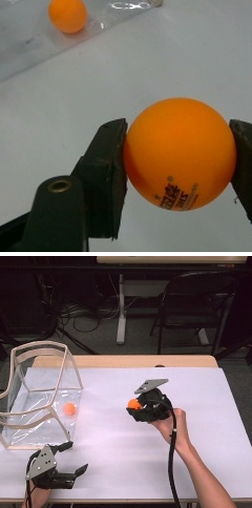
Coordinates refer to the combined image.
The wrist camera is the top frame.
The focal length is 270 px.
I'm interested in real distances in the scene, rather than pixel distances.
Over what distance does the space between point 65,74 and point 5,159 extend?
3.95 inches

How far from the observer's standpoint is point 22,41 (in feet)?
1.007

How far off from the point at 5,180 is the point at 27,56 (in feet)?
0.448

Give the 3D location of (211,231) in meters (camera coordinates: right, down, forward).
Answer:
(0.066, 0.081, 0.197)

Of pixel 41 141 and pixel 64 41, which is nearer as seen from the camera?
pixel 41 141

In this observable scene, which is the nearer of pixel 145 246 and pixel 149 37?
pixel 145 246

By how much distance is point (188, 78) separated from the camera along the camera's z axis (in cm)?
27.2

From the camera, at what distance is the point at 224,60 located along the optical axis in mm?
282

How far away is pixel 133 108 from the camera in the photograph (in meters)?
0.257

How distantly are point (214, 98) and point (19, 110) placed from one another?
7.38 inches

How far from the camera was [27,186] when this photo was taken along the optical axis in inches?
8.83

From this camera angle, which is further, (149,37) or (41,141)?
(149,37)

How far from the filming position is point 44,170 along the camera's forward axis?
0.230m

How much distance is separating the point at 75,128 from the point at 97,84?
0.175ft

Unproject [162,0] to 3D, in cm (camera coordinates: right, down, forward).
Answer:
(4.6, -15.5, 32.5)

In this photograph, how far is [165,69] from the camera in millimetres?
279

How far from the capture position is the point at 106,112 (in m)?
0.256
